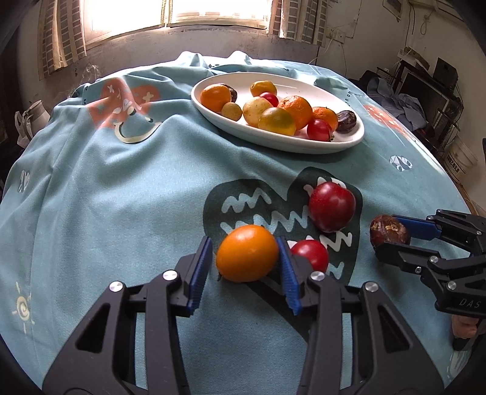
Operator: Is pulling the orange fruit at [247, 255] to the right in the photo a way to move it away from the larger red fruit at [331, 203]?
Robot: no
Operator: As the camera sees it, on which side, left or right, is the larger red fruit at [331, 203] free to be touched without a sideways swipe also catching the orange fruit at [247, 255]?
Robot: right
